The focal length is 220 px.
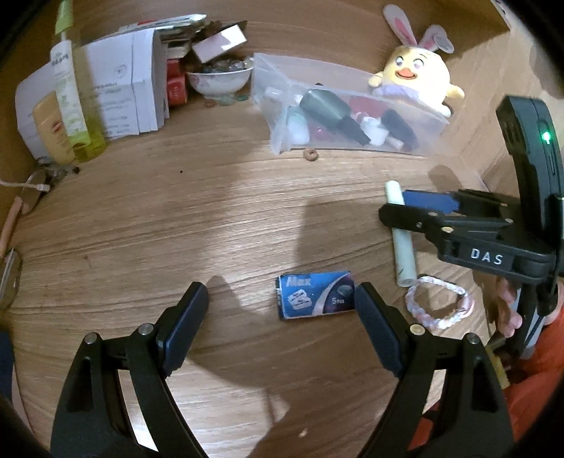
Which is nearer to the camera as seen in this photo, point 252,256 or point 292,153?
point 252,256

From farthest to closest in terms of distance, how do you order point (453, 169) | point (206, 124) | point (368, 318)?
point (453, 169) → point (206, 124) → point (368, 318)

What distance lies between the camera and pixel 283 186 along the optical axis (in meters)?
0.183

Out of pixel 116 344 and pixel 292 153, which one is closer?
pixel 116 344

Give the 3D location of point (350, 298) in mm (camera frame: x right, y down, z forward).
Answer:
(42, 44, 123)

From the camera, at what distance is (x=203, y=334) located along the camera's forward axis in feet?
0.344

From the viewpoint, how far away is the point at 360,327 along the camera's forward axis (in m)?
0.119

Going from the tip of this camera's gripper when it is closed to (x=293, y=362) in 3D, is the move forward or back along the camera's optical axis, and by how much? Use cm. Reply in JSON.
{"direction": "back", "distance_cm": 2.8}

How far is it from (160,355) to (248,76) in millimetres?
339

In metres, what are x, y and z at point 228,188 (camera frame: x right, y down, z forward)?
(-0.044, -0.032, 0.174)

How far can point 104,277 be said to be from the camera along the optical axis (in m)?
0.110

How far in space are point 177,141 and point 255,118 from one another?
104 mm

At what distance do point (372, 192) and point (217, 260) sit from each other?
0.506 ft

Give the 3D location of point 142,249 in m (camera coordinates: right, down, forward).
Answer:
(-0.098, 0.015, 0.129)

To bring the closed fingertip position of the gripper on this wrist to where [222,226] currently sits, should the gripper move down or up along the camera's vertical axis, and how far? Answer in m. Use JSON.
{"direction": "up", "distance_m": 0.036}

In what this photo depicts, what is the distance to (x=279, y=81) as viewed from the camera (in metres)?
0.163

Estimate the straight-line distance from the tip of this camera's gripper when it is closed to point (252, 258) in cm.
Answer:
2.5

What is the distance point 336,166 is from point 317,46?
303 mm

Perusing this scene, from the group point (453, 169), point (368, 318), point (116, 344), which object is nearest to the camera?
point (116, 344)

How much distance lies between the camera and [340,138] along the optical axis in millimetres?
219

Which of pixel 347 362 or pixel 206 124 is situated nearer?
pixel 347 362

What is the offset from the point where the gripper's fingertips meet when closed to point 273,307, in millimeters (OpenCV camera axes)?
(-5, 12, -9)

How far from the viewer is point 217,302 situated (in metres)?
0.118

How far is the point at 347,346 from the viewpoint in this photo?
111mm

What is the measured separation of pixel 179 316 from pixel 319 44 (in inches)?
18.37

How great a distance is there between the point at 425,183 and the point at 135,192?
0.322 m

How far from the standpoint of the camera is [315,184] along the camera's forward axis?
191mm
